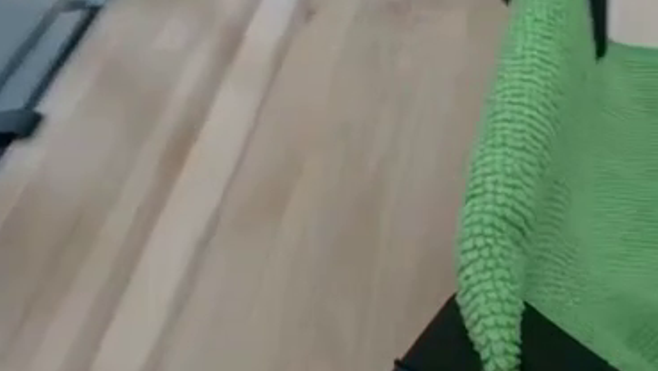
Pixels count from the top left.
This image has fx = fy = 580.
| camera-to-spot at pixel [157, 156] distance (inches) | 17.5 |
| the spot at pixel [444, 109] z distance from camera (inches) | 14.4 |
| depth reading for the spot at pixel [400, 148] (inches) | 14.3 |
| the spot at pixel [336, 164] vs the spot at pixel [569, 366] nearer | spot at pixel [569, 366] |
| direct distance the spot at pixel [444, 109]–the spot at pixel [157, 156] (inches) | 8.4 |
